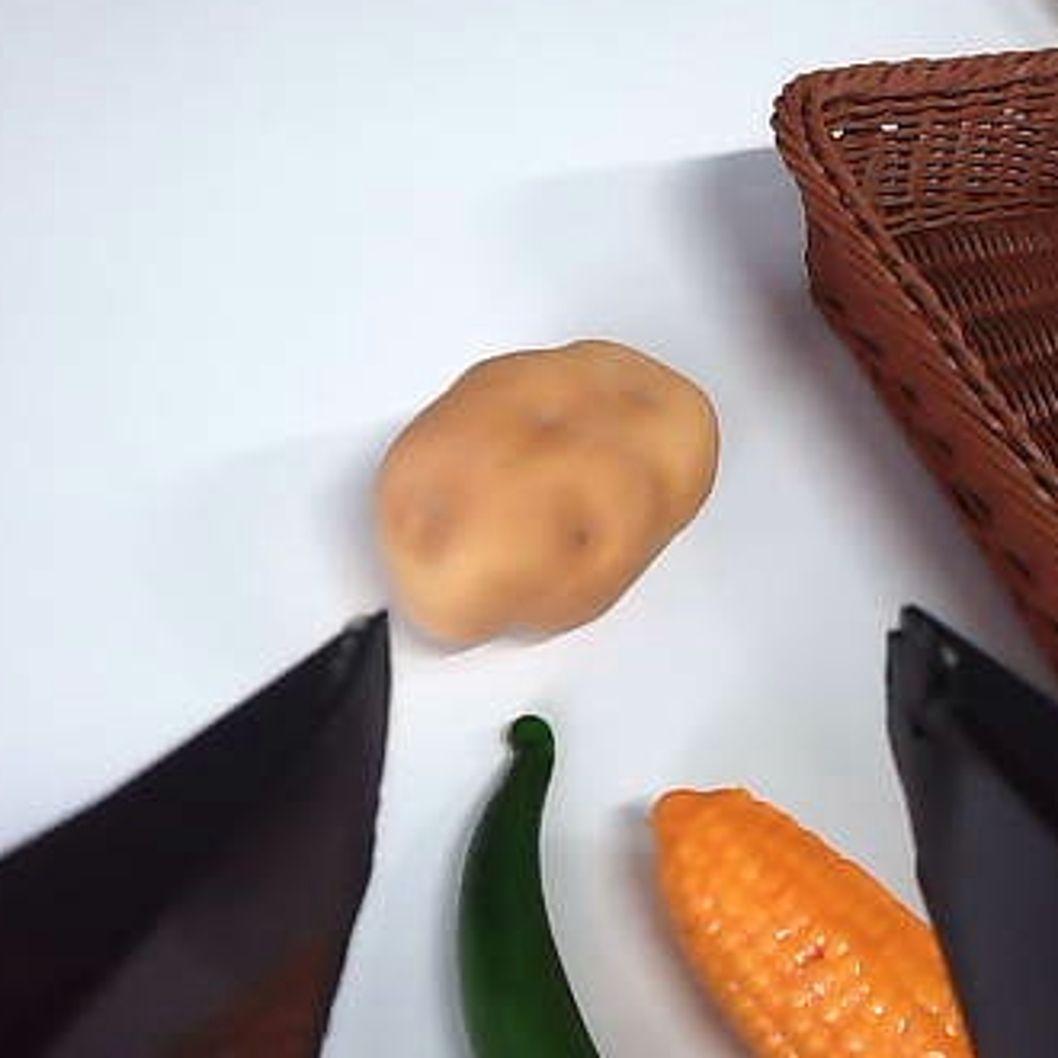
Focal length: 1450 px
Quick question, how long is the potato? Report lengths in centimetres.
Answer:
It comes to about 9.0 cm.
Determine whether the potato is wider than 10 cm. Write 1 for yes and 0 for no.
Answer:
0
